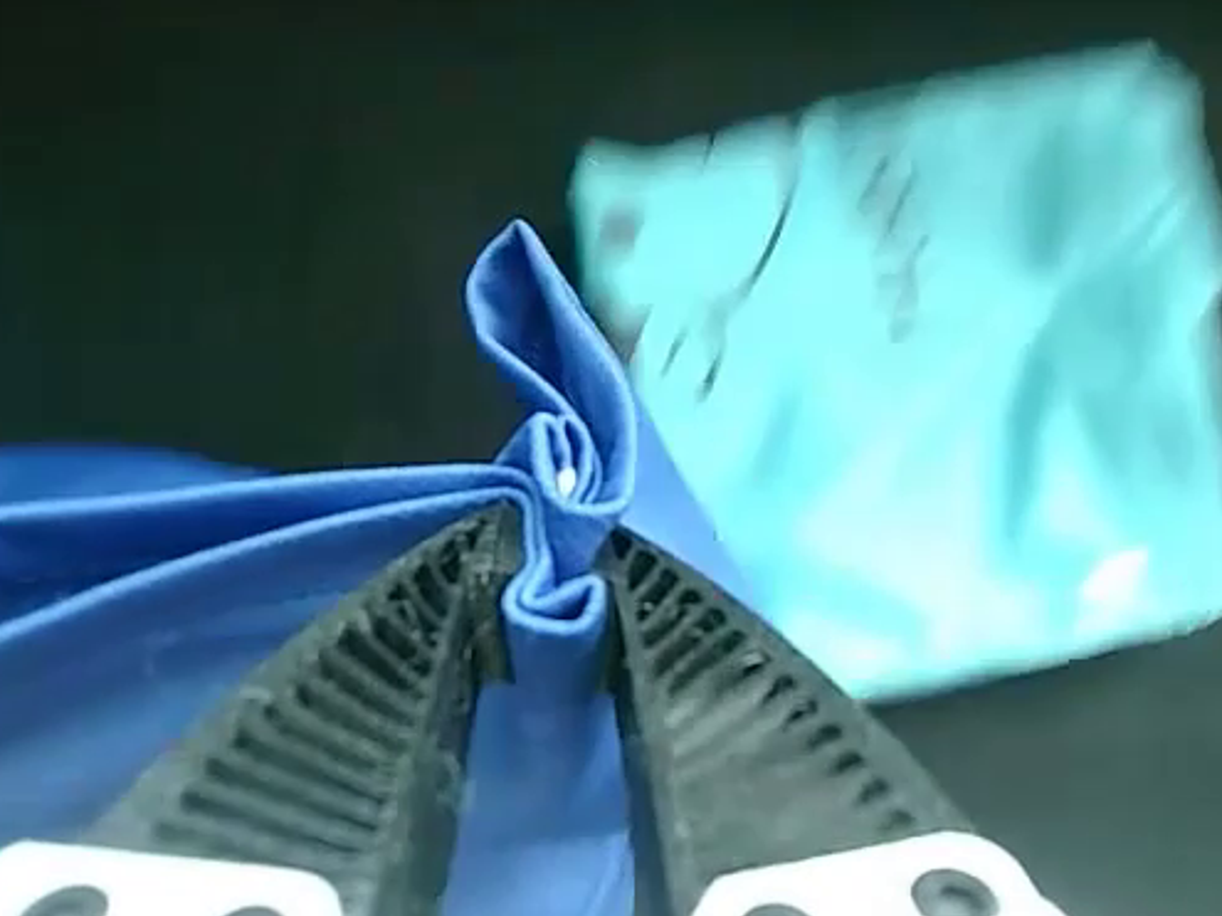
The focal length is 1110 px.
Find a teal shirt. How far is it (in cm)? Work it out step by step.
Position in the image: (941, 386)
Edges: (879, 90), (989, 678)
Size in pixels = sqrt((989 - 879)^2 + (678 - 90)^2) = 598 px
Physical size ≈ 17.2 cm
Distance = focal length * physical size / size in pixels = 1110 * 17.2 / 598 = 31.9 cm
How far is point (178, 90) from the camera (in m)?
0.32
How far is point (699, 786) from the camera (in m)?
0.09
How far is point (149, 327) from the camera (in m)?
0.30
